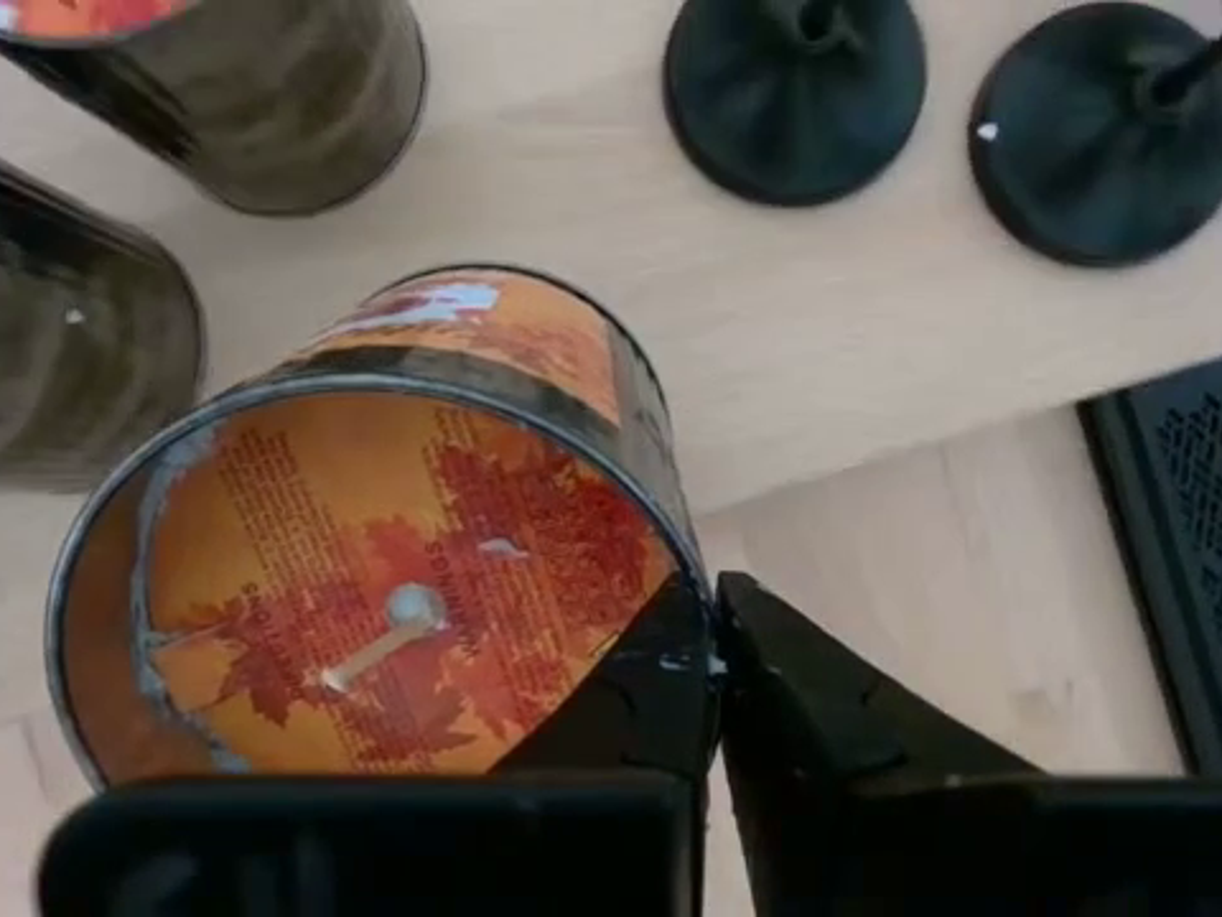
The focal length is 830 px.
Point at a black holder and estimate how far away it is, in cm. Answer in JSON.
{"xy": [790, 72], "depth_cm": 20.9}
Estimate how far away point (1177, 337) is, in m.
0.221
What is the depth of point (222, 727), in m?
0.116
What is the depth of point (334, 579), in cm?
12.0
